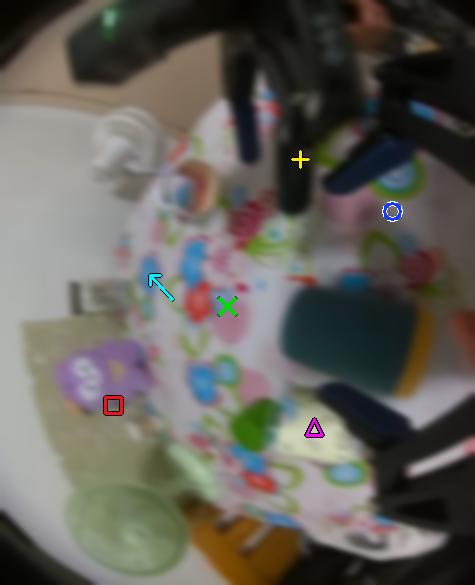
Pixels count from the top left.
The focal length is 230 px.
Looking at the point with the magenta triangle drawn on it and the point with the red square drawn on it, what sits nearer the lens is the point with the magenta triangle drawn on it.
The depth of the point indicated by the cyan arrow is 38.1 cm.
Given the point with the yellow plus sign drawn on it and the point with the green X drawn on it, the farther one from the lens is the point with the green X drawn on it.
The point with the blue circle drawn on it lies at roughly 15.4 cm from the camera.
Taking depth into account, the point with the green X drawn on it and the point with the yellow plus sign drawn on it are 20.3 cm apart.
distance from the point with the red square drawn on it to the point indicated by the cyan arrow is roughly 33.3 cm
